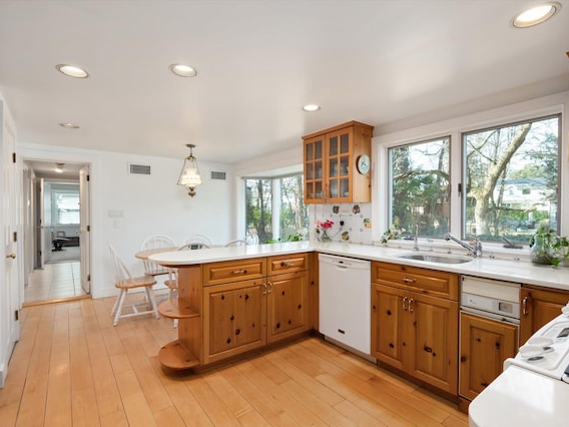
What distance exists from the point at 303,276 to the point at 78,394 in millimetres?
1945

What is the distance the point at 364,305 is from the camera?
98.9 inches

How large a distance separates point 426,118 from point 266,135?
1734 mm

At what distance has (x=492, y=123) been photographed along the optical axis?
2424 mm

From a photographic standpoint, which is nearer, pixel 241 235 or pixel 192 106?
pixel 192 106

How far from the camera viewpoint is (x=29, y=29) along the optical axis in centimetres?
151

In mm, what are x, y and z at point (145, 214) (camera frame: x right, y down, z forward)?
(-2177, 7, 4719)

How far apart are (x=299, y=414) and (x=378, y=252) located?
1.43m

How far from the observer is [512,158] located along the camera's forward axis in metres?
2.42

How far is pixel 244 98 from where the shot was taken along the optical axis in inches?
95.5

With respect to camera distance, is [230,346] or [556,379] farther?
[230,346]

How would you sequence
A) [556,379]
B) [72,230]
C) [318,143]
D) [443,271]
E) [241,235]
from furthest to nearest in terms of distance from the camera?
[72,230] > [241,235] > [318,143] > [443,271] > [556,379]

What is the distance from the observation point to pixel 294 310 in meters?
2.89

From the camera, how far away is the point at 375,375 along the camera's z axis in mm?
2338

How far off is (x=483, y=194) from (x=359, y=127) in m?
1.30

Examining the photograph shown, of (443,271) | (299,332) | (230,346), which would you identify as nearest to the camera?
(443,271)

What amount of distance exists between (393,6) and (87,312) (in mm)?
4392

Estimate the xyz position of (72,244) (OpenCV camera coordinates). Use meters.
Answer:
(-6.81, 0.98, 9.67)

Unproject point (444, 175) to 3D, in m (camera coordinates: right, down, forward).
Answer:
(1.50, -0.35, 2.81)

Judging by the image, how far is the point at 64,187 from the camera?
9227 millimetres

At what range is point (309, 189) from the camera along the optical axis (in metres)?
3.65

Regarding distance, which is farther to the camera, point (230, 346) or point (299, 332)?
point (299, 332)

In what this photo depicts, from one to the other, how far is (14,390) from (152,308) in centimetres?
158
